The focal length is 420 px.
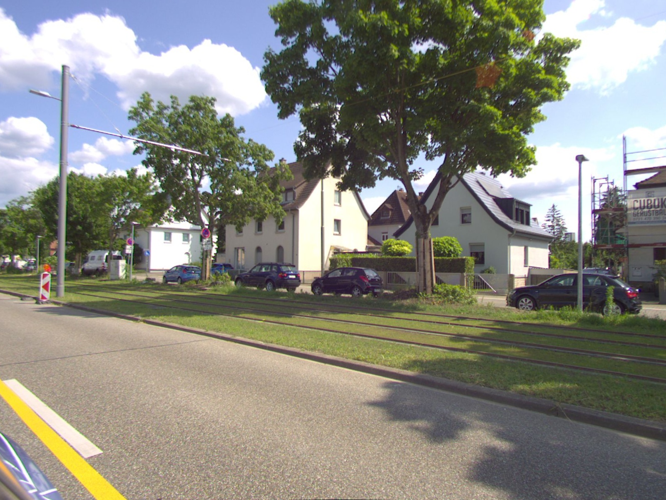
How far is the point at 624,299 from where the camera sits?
12.0 metres

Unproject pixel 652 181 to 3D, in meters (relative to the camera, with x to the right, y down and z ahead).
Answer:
(18.66, -3.86, 23.74)

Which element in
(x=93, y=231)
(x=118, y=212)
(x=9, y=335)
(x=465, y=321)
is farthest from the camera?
(x=93, y=231)

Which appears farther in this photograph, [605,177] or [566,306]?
[605,177]

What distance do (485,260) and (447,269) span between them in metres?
11.0

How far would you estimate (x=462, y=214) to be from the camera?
3015 cm

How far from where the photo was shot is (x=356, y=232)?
4457 centimetres

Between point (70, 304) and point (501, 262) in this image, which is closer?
point (70, 304)

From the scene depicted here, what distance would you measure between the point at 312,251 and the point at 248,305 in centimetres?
2353

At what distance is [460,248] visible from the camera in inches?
1059

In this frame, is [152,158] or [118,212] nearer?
[152,158]

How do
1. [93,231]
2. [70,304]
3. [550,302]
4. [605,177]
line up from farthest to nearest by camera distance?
1. [93,231]
2. [605,177]
3. [70,304]
4. [550,302]

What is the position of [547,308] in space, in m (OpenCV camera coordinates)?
(7.04, 1.85, 13.46)

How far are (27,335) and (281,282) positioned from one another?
14423 millimetres

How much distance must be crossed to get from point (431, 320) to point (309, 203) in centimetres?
2891

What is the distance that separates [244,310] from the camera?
1434 cm

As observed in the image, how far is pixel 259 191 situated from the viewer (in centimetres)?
2474

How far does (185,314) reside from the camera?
1275 cm

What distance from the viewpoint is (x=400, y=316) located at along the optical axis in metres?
12.6

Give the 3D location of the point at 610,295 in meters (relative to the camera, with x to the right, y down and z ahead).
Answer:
(8.38, 1.33, 12.29)

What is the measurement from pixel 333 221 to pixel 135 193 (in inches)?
731

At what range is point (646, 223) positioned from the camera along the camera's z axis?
21.8 metres

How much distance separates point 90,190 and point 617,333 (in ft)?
133
